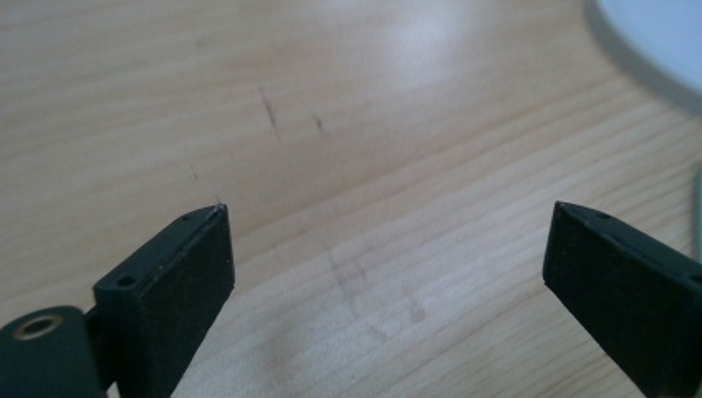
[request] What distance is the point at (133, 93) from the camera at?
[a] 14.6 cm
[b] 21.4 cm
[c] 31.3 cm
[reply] b
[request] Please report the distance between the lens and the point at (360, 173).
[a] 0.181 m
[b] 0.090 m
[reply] a
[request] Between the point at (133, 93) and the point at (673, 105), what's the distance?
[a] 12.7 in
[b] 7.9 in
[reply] a
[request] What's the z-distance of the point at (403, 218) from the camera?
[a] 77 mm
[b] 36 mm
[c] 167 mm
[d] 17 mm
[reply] c
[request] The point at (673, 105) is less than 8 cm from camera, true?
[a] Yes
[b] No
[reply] b
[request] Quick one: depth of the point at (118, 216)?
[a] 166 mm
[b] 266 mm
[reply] a
